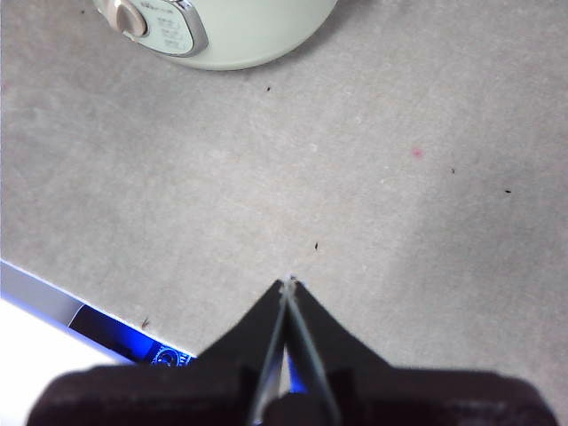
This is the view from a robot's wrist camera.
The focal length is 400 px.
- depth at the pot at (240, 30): 33.3 centimetres.
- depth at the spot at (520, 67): 40.5 centimetres.
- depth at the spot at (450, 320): 34.6 centimetres.
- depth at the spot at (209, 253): 36.3 centimetres.
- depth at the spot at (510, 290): 35.2 centimetres.
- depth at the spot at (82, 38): 41.4 centimetres.
